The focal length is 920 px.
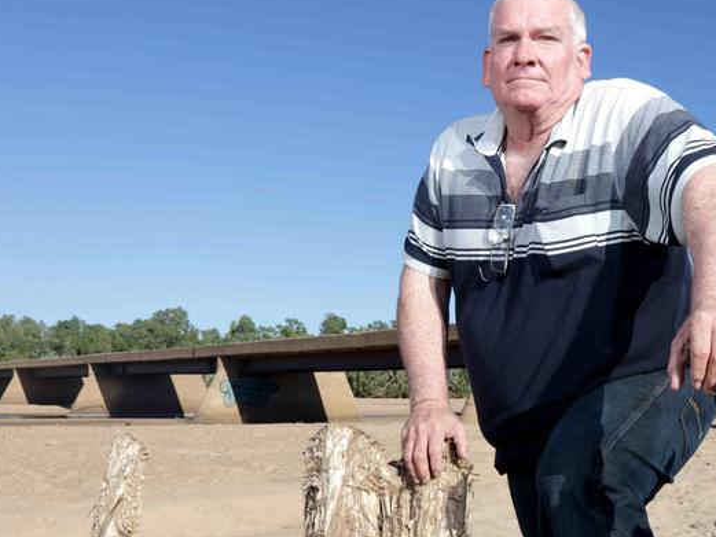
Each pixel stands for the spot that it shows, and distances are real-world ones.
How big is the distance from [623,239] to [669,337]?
1.05 ft

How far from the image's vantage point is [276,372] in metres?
30.5

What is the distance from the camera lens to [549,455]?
8.60 ft

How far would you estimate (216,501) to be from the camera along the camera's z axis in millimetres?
9161

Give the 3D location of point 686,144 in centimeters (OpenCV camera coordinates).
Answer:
(92, -35, 258)

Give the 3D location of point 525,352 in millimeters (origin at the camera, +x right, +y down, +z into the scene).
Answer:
(515, 258, 2831)

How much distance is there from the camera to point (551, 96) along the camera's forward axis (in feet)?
9.83

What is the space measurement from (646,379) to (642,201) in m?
0.52

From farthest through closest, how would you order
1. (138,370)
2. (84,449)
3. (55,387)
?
(55,387), (138,370), (84,449)

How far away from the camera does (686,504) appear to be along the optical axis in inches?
362

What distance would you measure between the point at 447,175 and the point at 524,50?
1.71 feet

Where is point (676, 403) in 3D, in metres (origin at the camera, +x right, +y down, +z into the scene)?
(0.91, 0.39, 2.63)

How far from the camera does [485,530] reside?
777 centimetres

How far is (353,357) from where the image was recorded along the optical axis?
26.8 meters

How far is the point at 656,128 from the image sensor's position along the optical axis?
2.70m

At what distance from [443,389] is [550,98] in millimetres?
1034

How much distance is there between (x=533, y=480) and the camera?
3043mm

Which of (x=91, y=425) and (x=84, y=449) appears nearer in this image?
(x=84, y=449)

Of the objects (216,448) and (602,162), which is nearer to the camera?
(602,162)

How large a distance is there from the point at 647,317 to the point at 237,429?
18065mm

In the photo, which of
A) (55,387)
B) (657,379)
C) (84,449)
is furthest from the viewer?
(55,387)

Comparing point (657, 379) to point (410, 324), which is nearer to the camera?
point (657, 379)

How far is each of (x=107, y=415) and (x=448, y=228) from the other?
4101 centimetres
